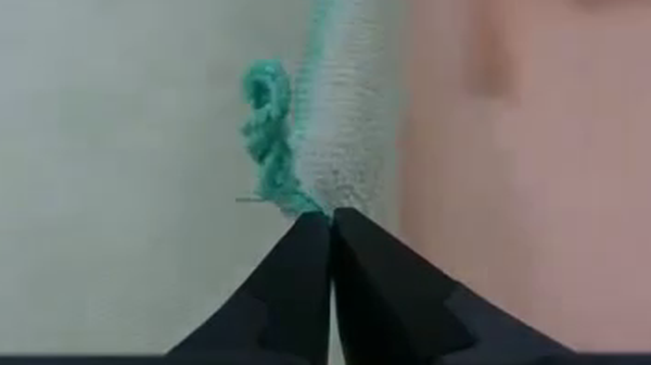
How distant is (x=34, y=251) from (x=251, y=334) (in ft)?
0.66

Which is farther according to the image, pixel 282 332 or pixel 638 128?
pixel 638 128

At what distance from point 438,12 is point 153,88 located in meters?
0.12

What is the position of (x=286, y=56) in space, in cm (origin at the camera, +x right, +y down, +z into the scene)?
(-1.5, -4.9, 23.0)

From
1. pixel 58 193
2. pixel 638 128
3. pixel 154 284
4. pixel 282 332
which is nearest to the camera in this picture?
pixel 282 332

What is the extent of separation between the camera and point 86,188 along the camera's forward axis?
23.6 centimetres

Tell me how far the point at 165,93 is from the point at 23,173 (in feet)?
0.24

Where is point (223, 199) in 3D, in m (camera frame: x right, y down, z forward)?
(-0.037, 0.006, 0.217)

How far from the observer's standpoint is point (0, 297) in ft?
0.76

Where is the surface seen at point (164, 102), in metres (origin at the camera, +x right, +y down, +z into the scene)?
(-0.066, -0.033, 0.239)

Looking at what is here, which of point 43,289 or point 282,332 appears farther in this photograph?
point 43,289

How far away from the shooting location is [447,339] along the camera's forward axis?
0.06 meters

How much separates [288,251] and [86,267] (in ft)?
0.54

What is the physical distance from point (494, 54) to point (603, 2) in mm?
38

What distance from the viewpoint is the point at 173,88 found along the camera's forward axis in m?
0.24

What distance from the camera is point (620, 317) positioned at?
17.3cm

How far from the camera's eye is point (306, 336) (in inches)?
2.51

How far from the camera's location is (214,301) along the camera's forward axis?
206 millimetres

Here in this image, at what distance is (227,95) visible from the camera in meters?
0.23

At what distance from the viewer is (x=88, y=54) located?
0.26 meters

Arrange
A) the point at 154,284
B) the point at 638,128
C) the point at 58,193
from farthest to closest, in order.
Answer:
the point at 58,193 → the point at 154,284 → the point at 638,128

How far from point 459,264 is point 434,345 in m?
0.13

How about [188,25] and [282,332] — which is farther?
[188,25]
